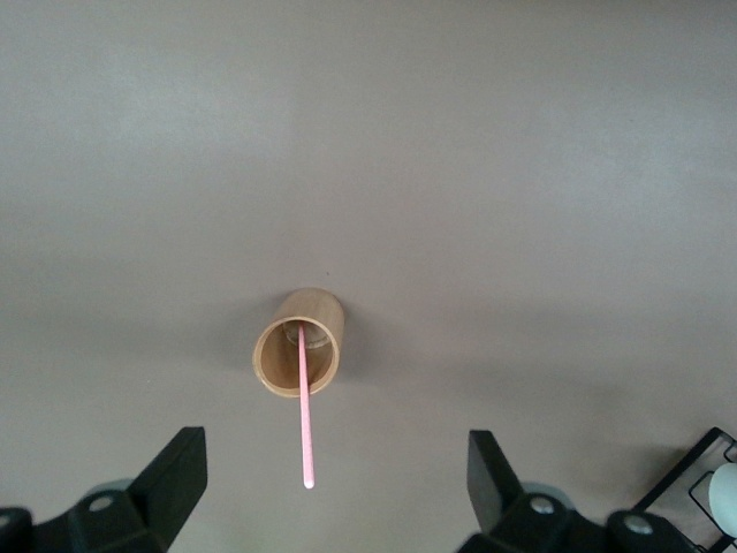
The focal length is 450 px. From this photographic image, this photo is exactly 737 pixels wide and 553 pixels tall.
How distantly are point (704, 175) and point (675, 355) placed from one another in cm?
22.0

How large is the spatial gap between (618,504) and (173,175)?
2.320 ft

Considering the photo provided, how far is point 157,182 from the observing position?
0.506m

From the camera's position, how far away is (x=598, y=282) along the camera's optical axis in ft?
1.758

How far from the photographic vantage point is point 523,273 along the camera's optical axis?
53.2cm

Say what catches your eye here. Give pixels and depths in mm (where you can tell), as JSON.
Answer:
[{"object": "brown cup", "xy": [298, 343]}, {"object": "stick", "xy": [303, 406], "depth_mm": 407}]

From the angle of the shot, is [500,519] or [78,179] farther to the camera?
[78,179]

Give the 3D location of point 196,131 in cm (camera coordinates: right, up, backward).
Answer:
(-19.5, 16.4, -49.6)

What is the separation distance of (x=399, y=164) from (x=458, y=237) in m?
0.110

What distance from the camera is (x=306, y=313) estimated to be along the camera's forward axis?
42.7cm

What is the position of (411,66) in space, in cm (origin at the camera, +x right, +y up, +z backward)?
(4.4, 23.2, -48.5)

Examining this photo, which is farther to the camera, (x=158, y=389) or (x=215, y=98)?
(x=158, y=389)

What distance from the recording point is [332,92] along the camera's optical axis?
489 millimetres

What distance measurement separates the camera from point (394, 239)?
522 millimetres

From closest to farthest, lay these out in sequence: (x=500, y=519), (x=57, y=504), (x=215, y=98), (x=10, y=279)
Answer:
(x=500, y=519)
(x=215, y=98)
(x=10, y=279)
(x=57, y=504)

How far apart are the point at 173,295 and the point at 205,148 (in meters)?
0.178

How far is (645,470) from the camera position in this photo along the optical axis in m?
0.587

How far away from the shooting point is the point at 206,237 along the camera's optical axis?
20.44 inches
